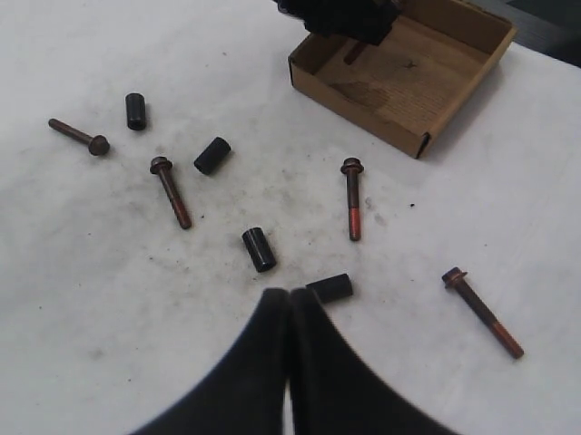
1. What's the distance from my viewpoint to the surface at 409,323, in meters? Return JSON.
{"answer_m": 0.343}
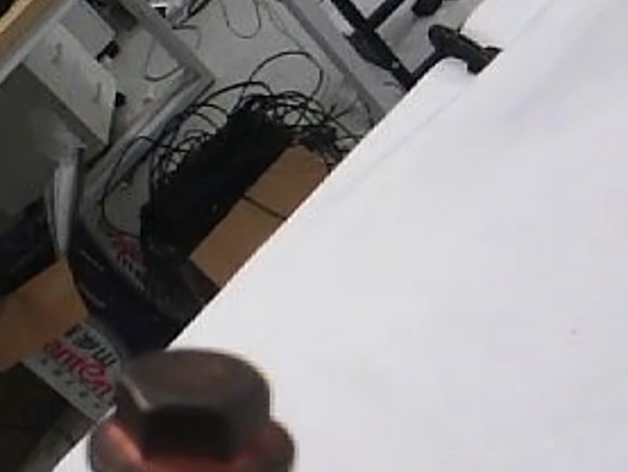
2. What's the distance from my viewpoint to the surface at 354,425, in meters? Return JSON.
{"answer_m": 0.579}
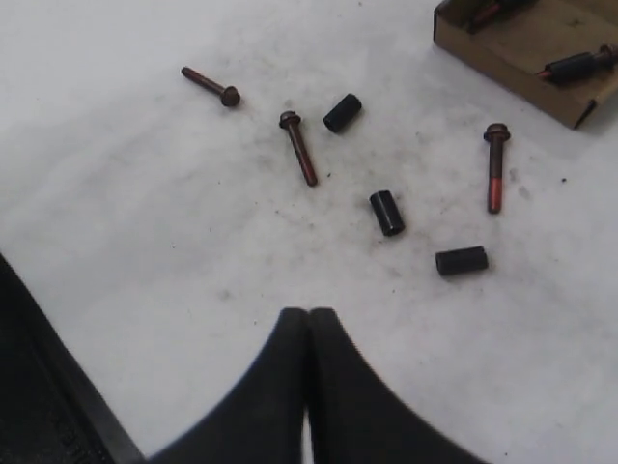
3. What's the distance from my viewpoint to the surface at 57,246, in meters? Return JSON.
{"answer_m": 0.434}
